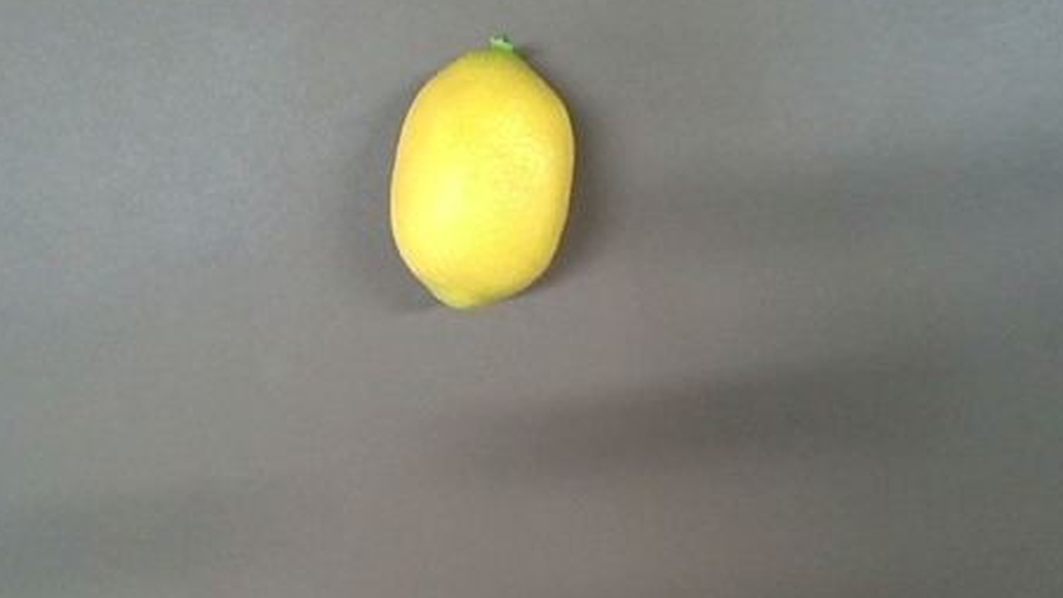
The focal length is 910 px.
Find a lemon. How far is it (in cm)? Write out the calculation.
Pixel: (483, 173)
Opposite edges: (482, 50), (482, 304)
Span in pixels = 304 - 50 = 254 px
True span ≈ 8.5 cm
Distance from the camera = focal length * true span / span in pixels = 910 * 8.5 / 254 = 30.5 cm
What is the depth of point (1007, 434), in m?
0.359
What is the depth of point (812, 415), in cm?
36.0
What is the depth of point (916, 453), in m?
0.362
